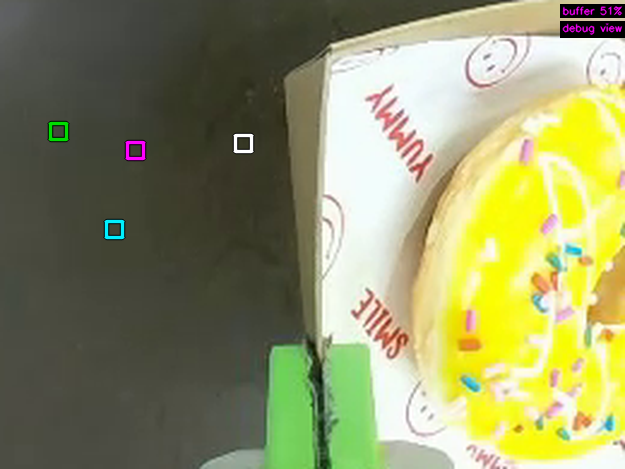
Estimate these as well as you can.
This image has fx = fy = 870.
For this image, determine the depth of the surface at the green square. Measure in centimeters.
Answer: 28.2 cm
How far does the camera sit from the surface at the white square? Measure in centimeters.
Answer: 28.8 cm
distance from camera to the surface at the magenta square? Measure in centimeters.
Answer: 28.6 cm
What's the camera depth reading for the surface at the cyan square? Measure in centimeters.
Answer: 29.3 cm
